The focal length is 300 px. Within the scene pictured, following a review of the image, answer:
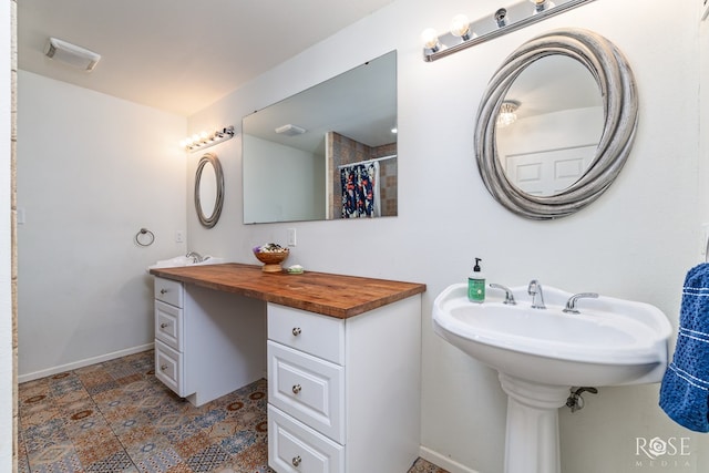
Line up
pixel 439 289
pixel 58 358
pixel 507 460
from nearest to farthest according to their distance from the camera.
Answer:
pixel 507 460 → pixel 439 289 → pixel 58 358

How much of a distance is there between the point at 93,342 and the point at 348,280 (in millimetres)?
2462

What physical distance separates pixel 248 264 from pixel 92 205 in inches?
56.7

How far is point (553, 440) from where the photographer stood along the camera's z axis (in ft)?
3.20

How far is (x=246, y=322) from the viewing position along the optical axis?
2.16 m

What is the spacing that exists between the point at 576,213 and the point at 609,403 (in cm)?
68

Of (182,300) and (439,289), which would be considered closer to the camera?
(439,289)

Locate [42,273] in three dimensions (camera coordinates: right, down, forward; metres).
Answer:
(-2.40, 0.28, 2.28)

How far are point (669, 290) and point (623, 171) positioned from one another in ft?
1.35

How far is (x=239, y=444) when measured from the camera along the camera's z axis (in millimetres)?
1530

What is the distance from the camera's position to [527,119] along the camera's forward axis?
3.90ft

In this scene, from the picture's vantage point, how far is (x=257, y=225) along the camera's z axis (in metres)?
2.34

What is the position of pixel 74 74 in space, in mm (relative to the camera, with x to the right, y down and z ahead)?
(-2113, -1222, 2236)

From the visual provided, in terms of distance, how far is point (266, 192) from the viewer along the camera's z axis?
2277 mm

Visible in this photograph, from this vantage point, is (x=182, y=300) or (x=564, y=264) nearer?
(x=564, y=264)

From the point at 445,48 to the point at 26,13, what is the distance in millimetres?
2227

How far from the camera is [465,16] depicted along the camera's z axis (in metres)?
1.30

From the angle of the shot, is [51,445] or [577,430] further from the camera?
[51,445]

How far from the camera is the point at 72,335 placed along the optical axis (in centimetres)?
241

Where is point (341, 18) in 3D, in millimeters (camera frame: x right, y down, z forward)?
(-72, -1229, 1668)

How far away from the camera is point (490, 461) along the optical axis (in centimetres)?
127

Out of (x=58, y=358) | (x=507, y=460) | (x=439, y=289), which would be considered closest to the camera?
(x=507, y=460)

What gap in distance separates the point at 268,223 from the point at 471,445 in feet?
5.98
